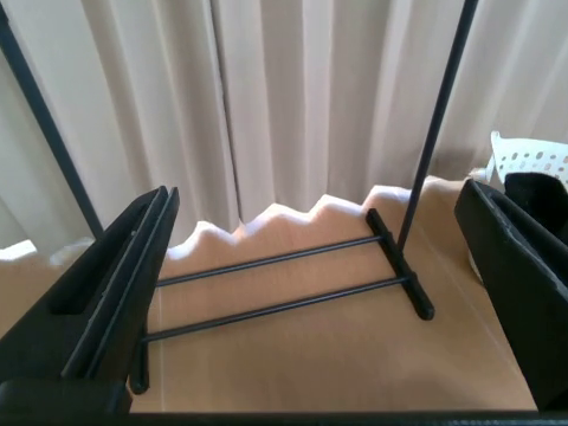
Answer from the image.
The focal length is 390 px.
Given the surface at (368, 394) and the surface at (252, 239), return the one closer to the camera.
[A] the surface at (252, 239)
[B] the surface at (368, 394)
Answer: [B] the surface at (368, 394)
Between the surface at (308, 38) and the surface at (391, 249), which is nearer the lens?
[A] the surface at (391, 249)
[B] the surface at (308, 38)
Answer: [B] the surface at (308, 38)
Which is the more faraway one, the surface at (318, 195) or the surface at (277, 86)?
[A] the surface at (277, 86)
[B] the surface at (318, 195)
Answer: [B] the surface at (318, 195)
Checking: how far is the surface at (52, 52) from my camera right now?
[A] 76.5 centimetres
[B] 35.2 centimetres
Answer: [A] 76.5 centimetres
what's the real distance the surface at (318, 195) to the surface at (52, 52)
[A] 154.6 centimetres
[B] 79.9 centimetres
Answer: [B] 79.9 centimetres
